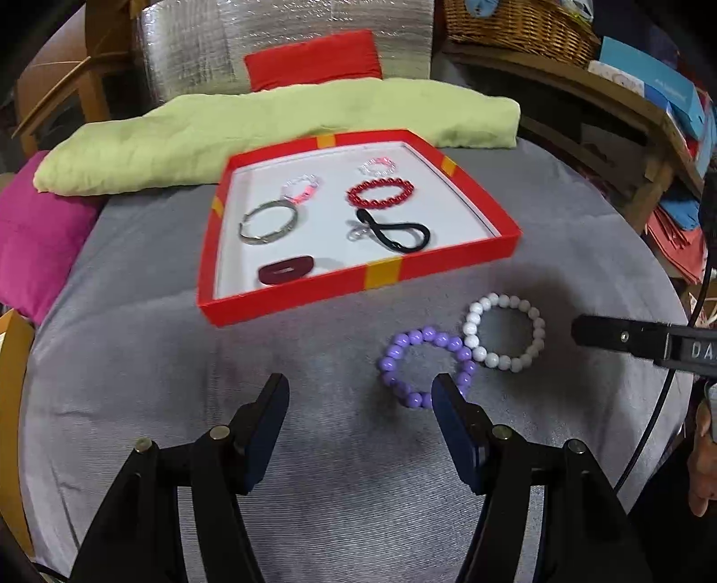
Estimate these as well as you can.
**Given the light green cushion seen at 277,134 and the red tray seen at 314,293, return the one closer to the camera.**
the red tray

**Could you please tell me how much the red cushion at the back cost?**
I'm sorry, but I can't tell its price from the photo.

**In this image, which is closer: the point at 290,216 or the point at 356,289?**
the point at 356,289

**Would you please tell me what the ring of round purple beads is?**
It appears to be a beaded bracelet.

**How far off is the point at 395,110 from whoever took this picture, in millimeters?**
about 359 mm

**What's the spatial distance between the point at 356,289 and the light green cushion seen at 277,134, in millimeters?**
about 278 mm

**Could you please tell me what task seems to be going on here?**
It looks like bracelets are being sorted or moved between the tray and the grey cloth using a gripper.

